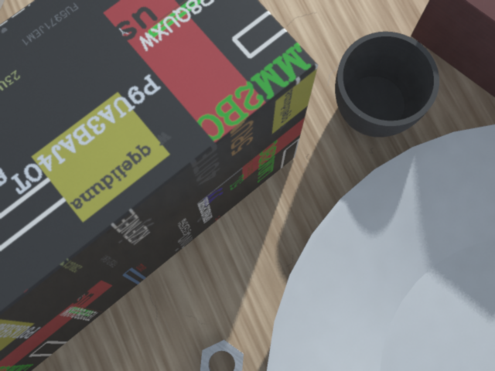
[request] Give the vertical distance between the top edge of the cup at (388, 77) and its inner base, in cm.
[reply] Approximately 3.3 cm.
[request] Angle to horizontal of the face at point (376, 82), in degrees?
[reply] Approximately 0 deg.
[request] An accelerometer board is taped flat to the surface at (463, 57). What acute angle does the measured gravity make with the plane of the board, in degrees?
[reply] Approximately 0 deg.
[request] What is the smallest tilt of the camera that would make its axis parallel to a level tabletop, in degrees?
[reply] Approximately 76 deg.
